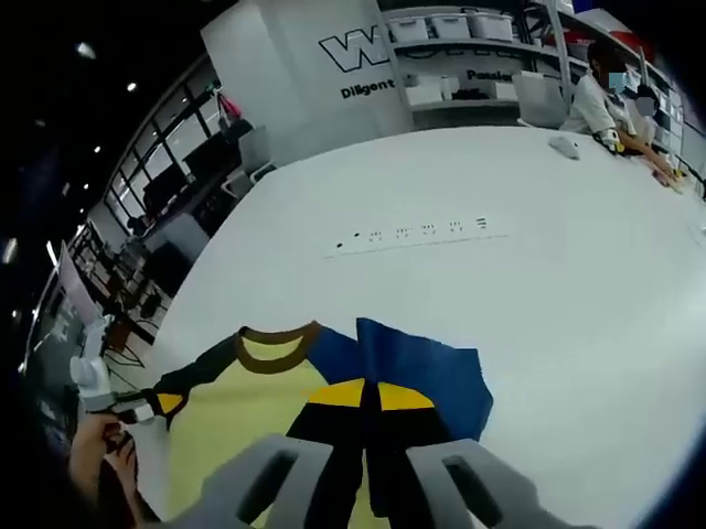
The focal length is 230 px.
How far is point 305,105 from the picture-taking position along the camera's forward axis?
1818 mm

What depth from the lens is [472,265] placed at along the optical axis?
27.7cm

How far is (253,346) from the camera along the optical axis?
0.927 ft

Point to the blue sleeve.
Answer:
[425,363]

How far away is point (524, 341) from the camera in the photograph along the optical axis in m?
0.193

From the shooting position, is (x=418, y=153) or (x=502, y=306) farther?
(x=418, y=153)

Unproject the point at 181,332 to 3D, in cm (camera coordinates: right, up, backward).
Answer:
(-38.4, -11.7, -36.1)

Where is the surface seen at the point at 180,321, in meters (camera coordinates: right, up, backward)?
(-0.410, -0.100, -0.387)

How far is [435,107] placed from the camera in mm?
1358

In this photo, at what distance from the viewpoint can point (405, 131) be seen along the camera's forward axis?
80.59 inches

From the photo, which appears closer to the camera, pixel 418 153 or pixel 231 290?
pixel 231 290

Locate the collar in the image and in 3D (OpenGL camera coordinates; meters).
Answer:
(276, 344), at (-0.116, -0.088, -0.277)

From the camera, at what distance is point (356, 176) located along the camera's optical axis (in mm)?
554

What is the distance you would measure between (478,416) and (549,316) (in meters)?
0.146

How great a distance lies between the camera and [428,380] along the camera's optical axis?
156mm

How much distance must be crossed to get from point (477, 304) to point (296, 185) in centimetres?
60.8

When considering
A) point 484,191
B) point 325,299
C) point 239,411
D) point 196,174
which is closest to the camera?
point 239,411

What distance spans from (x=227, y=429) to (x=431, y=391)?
9.85 inches

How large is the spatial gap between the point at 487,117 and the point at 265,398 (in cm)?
238.6
